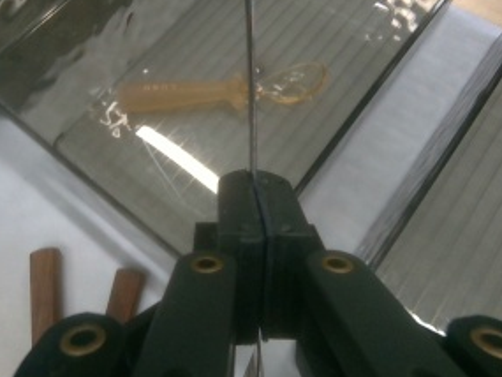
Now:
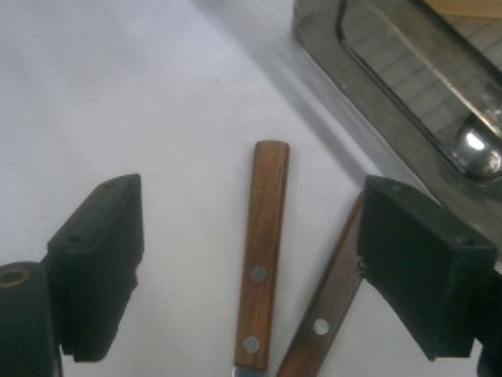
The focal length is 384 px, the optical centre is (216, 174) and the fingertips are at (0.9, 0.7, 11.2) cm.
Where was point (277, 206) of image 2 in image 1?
[51, 305]
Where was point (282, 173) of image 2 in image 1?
[52, 275]
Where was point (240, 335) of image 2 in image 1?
out of view
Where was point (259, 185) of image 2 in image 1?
[36, 290]
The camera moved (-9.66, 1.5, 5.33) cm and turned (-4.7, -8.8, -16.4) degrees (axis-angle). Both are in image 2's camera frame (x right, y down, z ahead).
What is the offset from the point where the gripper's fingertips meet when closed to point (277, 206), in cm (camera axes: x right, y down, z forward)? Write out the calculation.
Same point in image 1: (51, 305)
Lens distortion: small
Without the rotation = (51, 305) rotated by (4.7, 8.8, 16.4) degrees = (96, 225)
Shift in x = 96 - 277 = -181 px
Pixels from centre = 96 - 216 = -120 px
Depth = (focal length * move right - pixels from centre * move ahead) / shift = (384 * (-9.66) - (-120) * 5.33) / (-181) = (-3709.44 - (-639.6)) / (-181) = -3069.84 / (-181) = 17.0 cm
Right of the camera = (x - centre x) * depth / focal length = (277 - 216) * 17.0 / 384 = 2.7 cm
Down from the camera = (y - centre y) * depth / focal length = (206 - 174) * 17.0 / 384 = 1.4 cm
From the fingertips = (right, down, depth) - fingertips = (2.7, 1.4, 17.0) - (0.9, 0.7, 11.2) = (1.8, 0.7, 5.8) cm
Would closing now pinch that exact spot? no
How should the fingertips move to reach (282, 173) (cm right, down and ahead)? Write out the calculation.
Same point in image 1: (52, 275)
Lens distortion: small
Without the rotation = (52, 275) rotated by (4.7, 8.8, 16.4) degrees = (103, 199)
Shift in x = 103 - 282 = -179 px
Pixels from centre = 103 - 216 = -113 px
Depth = (focal length * move right - pixels from centre * move ahead) / shift = (384 * (-9.66) - (-113) * 5.33) / (-179) = (-3709.44 - (-602.29)) / (-179) = -3107.15 / (-179) = 17.4 cm
Right of the camera = (x - centre x) * depth / focal length = (282 - 216) * 17.4 / 384 = 3.0 cm
Down from the camera = (y - centre y) * depth / focal length = (173 - 174) * 17.4 / 384 = 0.0 cm
From the fingertips = (right, down, depth) - fingertips = (3.0, 0.0, 17.4) - (0.9, 0.7, 11.2) = (2.1, -0.7, 6.2) cm
Would closing now pinch that exact spot? no
